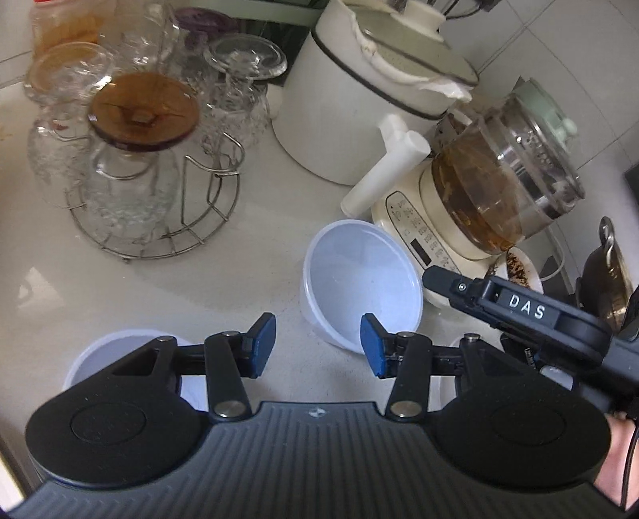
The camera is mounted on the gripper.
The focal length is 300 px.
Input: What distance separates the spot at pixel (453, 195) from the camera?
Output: Around 30.7 centimeters.
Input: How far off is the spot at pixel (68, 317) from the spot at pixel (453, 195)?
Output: roughly 38.2 centimeters
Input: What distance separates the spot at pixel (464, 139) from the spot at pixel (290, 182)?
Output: About 20.1 centimeters apart.
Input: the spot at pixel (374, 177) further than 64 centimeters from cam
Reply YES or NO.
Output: NO.
